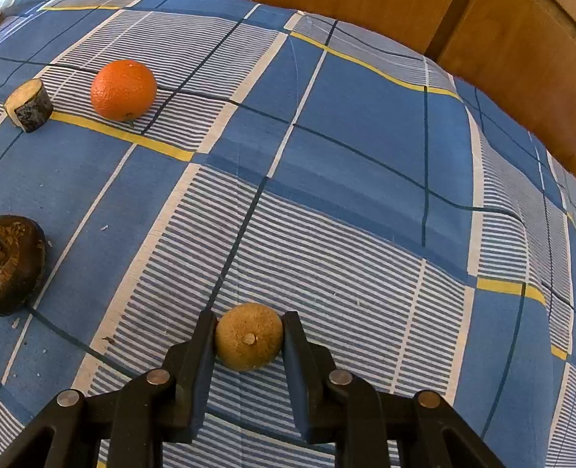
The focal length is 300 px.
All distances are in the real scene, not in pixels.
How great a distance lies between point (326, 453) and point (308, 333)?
2.19 inches

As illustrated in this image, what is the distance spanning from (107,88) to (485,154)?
0.245 meters

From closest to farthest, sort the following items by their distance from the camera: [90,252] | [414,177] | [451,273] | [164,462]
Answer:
[164,462], [90,252], [451,273], [414,177]

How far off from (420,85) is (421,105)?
0.090 feet

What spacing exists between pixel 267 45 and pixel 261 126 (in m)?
0.094

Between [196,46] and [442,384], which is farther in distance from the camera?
[196,46]

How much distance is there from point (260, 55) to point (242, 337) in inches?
7.59

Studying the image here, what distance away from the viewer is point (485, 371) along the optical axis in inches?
5.09

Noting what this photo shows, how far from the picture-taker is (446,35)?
238 mm

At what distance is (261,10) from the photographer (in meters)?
0.222

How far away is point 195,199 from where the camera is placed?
0.138 meters

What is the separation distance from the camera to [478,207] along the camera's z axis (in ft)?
0.547

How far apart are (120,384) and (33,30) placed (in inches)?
14.10

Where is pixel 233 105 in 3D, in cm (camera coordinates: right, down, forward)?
(-3.1, -7.8, 16.8)

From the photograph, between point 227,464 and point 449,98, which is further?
point 449,98

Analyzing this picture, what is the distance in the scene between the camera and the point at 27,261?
9.1 cm

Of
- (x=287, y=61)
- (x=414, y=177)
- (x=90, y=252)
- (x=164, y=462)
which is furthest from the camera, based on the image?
(x=287, y=61)

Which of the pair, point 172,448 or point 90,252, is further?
point 90,252

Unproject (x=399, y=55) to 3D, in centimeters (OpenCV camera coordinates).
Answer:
(11.3, -17.0, 23.7)

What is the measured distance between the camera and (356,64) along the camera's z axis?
215 millimetres

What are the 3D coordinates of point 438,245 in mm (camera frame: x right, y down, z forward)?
(88, 6, 158)

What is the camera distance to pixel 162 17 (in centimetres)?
20.2

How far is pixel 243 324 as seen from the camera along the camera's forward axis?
0.342 ft
